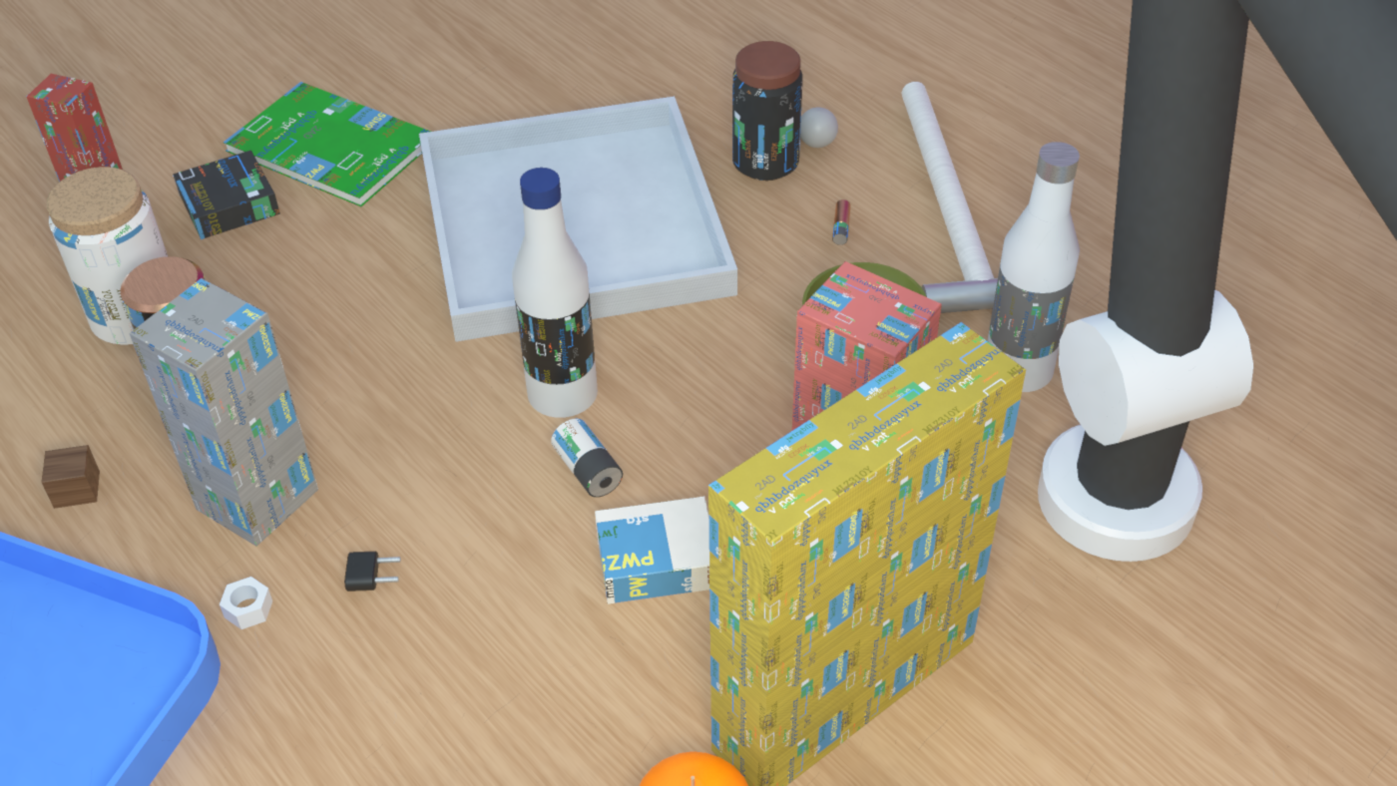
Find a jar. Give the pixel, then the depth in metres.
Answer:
(766, 110), 1.485 metres

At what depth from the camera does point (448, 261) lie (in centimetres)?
143.0

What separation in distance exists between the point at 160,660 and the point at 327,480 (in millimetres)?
200

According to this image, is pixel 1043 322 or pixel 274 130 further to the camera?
pixel 274 130

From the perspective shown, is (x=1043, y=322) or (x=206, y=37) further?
(x=206, y=37)

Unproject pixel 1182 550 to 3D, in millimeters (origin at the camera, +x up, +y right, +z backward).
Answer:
(-122, 376, -1236)

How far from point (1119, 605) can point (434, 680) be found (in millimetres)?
514

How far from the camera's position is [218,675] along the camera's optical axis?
116.5cm

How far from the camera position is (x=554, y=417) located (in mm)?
1341

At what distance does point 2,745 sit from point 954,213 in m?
0.912

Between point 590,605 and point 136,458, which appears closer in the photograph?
point 590,605

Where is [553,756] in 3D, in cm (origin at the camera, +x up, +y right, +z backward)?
(-25.6, -10.2, -111.8)

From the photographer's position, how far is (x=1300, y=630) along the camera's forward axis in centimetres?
118.3

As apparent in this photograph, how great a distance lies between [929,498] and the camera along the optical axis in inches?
38.70

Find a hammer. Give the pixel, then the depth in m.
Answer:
[952, 212], 1.481 m

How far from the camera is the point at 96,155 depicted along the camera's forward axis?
4.543 feet

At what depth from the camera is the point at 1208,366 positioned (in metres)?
1.116

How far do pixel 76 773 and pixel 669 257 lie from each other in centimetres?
67.1

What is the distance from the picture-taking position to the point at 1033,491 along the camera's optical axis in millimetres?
1279
